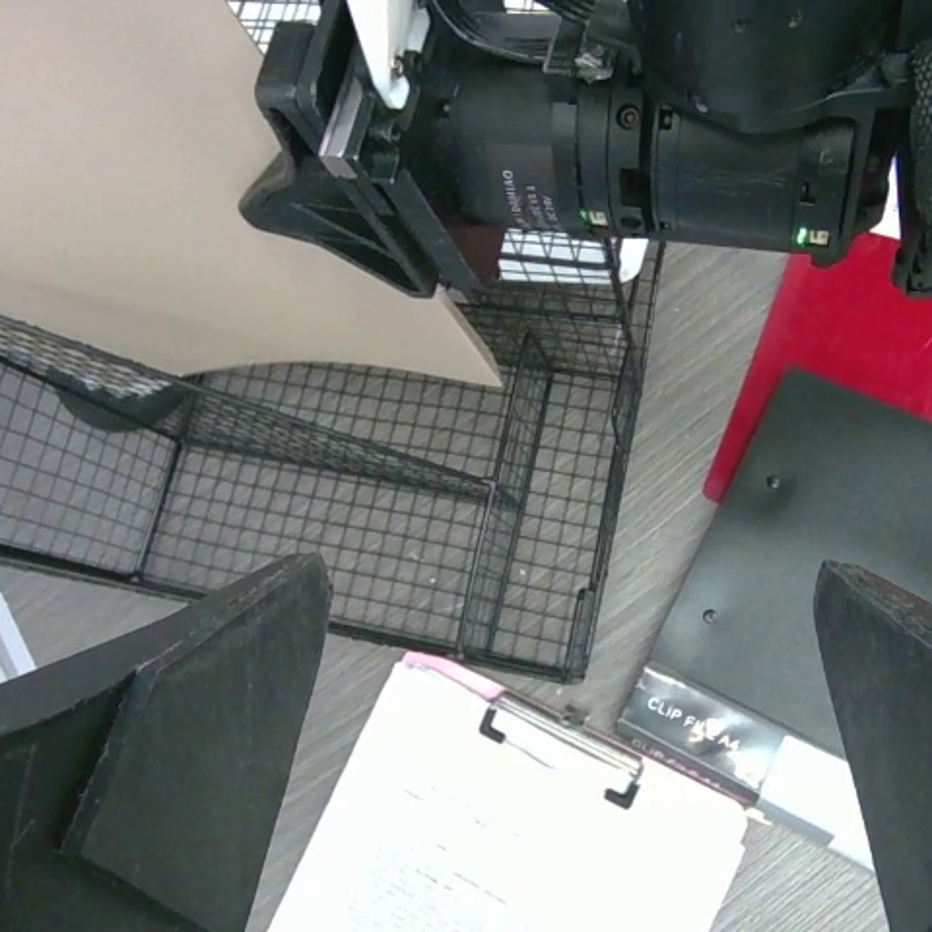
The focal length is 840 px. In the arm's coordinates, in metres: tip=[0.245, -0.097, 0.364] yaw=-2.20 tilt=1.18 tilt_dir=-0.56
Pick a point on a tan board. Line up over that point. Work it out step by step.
Tan board: pixel (18, 146)
Where the gripper would land: (665, 679)
Error right in the image ≈ -0.187 m
Error up in the image ≈ 0.150 m
Image right, in the arm's axes = (cos(yaw), sin(yaw)) = (cos(-2.20), sin(-2.20)) = (-0.589, -0.808)
Image up, in the arm's axes = (-sin(yaw), cos(yaw)) = (0.808, -0.589)
Move = error right × image right + error up × image up = -0.187 × (-0.589, -0.808) + 0.150 × (0.808, -0.589) = (0.231, 0.063) m
New position = tip + move = (0.245, -0.097) + (0.231, 0.063) = (0.476, -0.034) m
Length of the move = √(0.231² + 0.063²) = 0.239 m
Already lined up (within 0.02 m)? 0.239 ≥ 0.02, so no
